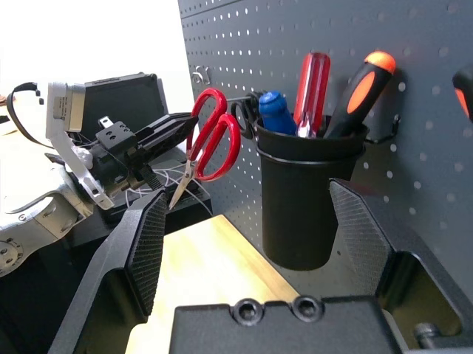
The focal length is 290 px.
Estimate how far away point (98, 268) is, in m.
0.08
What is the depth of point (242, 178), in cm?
49.1
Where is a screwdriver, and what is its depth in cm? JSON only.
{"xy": [363, 90], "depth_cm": 19.7}
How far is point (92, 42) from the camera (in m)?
1.18
